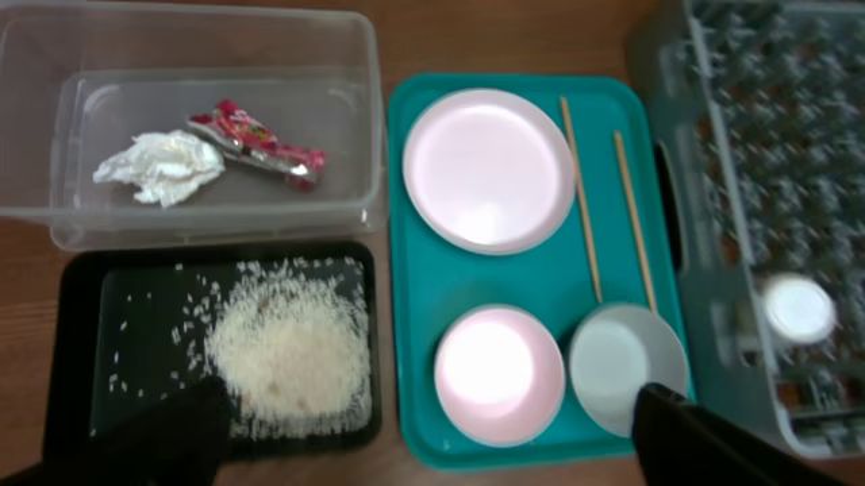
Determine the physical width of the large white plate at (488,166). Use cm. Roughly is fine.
Around 19 centimeters.
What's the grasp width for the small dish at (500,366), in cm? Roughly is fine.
Around 12 centimeters.
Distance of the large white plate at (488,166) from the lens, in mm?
Around 483 millimeters.
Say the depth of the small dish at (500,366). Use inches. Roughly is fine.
Around 17 inches.
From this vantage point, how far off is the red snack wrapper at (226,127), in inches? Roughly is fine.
Around 17 inches.
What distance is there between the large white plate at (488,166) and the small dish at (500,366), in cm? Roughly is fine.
Around 21 centimeters.
